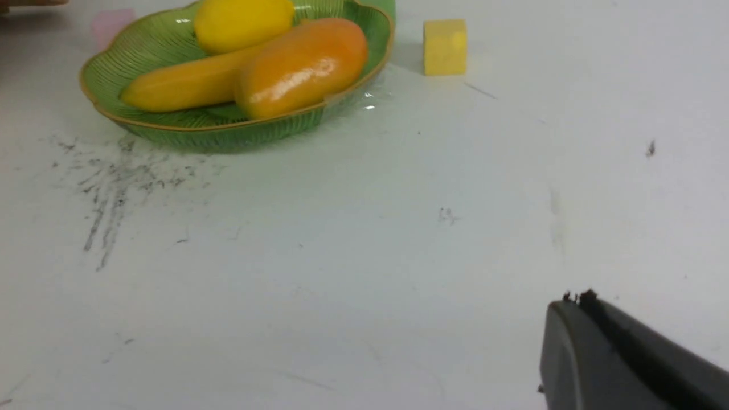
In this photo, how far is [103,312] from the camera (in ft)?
0.92

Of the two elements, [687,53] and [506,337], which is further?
[687,53]

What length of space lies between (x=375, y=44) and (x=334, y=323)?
0.26m

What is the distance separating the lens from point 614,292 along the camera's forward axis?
10.34 inches

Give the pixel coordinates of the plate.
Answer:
(171, 122)

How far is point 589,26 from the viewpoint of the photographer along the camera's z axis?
48.4cm

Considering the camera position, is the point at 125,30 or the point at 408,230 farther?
the point at 125,30

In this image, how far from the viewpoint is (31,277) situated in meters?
0.30

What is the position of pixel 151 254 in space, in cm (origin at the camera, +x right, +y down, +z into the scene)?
(-13.3, 2.4, 30.8)

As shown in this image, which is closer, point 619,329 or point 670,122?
point 619,329

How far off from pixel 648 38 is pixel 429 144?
9.70 inches

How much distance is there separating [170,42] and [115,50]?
52 millimetres

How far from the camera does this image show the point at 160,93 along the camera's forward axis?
1.299 ft

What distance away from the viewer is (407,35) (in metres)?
0.50

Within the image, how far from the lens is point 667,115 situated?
14.64 inches

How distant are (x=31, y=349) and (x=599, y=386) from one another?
0.28 meters

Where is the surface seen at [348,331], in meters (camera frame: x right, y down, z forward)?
(-0.013, 0.058, 0.258)

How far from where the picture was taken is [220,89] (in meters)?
0.40
